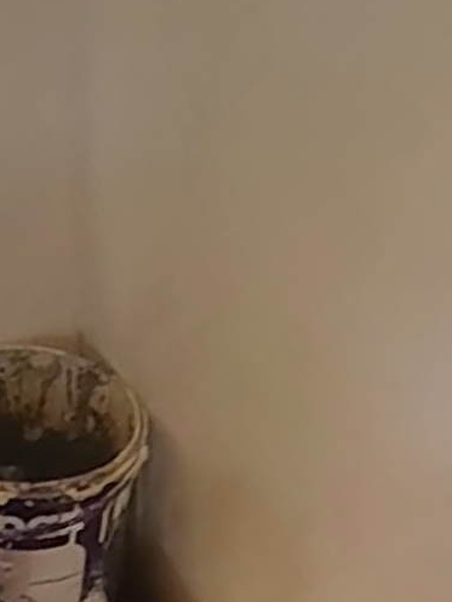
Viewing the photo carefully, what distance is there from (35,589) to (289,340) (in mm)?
255

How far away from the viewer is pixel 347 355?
26.17 inches

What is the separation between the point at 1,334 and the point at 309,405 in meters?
0.237

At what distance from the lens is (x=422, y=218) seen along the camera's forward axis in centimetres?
63.7

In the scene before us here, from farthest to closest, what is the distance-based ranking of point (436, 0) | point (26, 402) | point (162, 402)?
point (26, 402)
point (162, 402)
point (436, 0)

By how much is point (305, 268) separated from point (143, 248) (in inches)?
4.97

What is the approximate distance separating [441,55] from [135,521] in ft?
1.287

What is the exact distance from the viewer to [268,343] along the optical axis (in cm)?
64.2

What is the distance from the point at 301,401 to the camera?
0.674 meters

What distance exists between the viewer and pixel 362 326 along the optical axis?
659 millimetres

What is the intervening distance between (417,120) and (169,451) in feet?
0.928

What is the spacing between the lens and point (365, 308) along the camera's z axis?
65.4cm

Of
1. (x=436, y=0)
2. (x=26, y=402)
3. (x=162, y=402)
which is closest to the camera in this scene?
(x=436, y=0)

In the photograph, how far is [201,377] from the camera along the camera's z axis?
64.0cm

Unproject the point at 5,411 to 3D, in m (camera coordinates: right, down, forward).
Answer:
(-0.182, 0.090, 0.717)

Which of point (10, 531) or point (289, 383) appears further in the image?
point (289, 383)

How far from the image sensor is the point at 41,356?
710 mm

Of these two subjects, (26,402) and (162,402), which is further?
(26,402)

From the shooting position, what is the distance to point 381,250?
0.632 meters

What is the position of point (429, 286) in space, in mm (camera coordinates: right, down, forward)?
(141, -8, 653)

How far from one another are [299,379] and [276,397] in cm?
2.2

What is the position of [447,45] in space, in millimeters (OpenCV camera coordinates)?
(129, -149, 580)

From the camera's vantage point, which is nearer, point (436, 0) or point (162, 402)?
point (436, 0)
